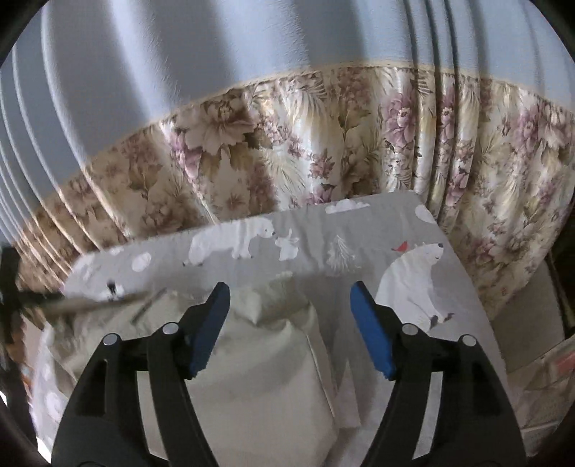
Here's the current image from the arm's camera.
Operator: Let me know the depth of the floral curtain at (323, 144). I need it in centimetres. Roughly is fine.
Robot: 38
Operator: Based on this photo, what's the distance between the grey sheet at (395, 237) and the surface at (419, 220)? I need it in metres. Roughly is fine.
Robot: 0.06
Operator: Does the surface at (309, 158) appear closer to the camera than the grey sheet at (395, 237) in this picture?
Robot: no
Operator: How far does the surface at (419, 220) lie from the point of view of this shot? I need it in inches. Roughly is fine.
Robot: 13
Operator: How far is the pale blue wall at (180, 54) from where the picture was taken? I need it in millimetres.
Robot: 276
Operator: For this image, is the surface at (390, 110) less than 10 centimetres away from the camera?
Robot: no
